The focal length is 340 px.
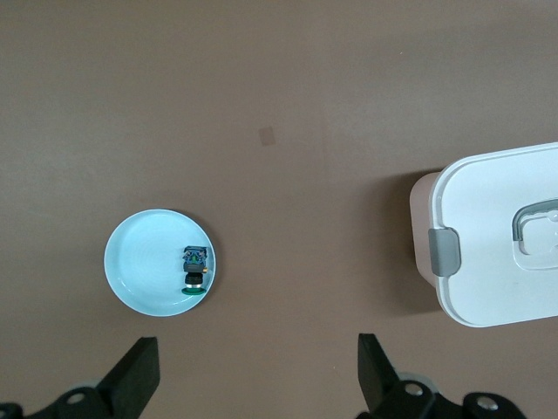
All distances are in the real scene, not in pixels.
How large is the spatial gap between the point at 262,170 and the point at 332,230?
159 millimetres

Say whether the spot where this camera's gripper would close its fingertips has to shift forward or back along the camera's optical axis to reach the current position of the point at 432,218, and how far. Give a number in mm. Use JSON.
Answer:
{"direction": "forward", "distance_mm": 287}

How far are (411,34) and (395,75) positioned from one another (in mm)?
72

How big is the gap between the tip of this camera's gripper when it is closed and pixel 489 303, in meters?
0.42

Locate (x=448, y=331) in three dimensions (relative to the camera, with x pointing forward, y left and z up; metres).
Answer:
(0.623, -0.310, -0.219)

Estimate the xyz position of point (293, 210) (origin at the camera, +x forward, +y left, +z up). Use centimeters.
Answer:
(58.7, -2.0, 0.4)

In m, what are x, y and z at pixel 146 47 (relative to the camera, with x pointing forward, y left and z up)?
(0.547, 0.222, 0.270)

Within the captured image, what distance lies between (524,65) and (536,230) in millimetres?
322

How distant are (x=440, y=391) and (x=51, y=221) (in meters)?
0.77

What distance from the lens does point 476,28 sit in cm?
56.8

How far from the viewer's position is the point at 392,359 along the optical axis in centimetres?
62.4

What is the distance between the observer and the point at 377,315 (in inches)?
24.16

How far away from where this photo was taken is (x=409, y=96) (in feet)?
1.89

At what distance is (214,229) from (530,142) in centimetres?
57.6

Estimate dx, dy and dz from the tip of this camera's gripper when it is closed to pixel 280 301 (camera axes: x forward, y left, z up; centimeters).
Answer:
(43.9, -0.8, -9.5)

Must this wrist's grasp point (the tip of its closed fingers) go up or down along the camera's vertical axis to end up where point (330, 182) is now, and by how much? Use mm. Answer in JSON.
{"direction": "up", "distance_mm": 114}

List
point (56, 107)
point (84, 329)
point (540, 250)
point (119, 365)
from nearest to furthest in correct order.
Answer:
point (119, 365)
point (540, 250)
point (56, 107)
point (84, 329)

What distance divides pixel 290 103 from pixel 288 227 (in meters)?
0.21

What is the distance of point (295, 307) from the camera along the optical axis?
606 millimetres

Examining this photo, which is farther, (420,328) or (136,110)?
(420,328)

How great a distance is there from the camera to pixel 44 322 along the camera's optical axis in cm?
58.8

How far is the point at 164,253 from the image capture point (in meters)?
0.58

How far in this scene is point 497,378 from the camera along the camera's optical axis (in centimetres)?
63.8

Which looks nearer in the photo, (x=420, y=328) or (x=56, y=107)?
(x=56, y=107)

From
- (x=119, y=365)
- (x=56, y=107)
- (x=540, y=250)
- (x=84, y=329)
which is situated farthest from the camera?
(x=84, y=329)

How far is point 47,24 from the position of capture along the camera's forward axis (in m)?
0.54

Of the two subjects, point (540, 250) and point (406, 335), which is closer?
point (540, 250)
